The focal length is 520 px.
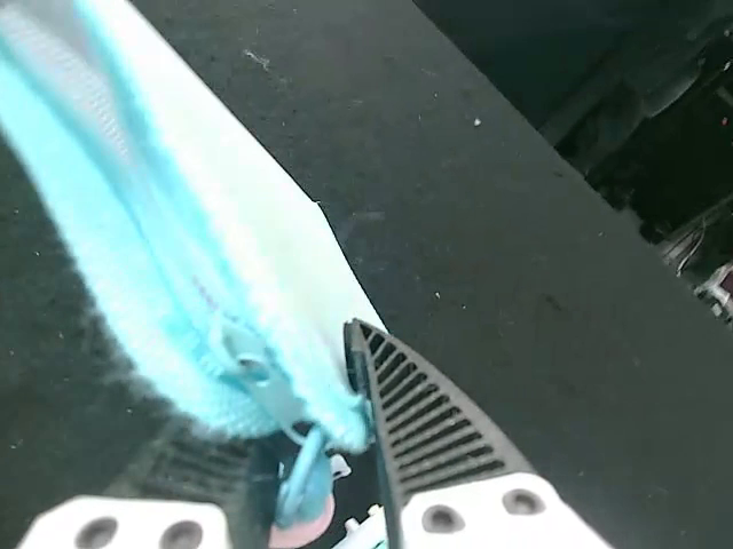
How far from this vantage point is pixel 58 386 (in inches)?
9.66

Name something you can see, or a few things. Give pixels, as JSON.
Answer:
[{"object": "zipper slider", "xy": [258, 376]}]

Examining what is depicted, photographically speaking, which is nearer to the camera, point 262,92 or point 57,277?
point 57,277

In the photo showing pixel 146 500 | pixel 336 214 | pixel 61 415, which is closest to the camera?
pixel 146 500

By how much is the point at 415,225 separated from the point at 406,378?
261 mm

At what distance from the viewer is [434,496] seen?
0.256 ft

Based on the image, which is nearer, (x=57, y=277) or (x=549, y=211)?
(x=57, y=277)

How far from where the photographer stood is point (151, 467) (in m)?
0.086

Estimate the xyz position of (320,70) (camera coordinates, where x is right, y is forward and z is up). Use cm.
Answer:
(-3.1, 41.1, 15.6)

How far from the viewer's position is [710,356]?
39.3 centimetres

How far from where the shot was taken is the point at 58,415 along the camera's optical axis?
24.0cm

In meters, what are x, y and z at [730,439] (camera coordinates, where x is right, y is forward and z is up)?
(0.255, 0.358, -0.119)

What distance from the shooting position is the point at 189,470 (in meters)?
0.085

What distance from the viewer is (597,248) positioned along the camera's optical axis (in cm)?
41.0

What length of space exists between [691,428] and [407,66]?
34.9 centimetres

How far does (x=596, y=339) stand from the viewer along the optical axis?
0.366m

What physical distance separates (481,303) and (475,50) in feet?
1.660
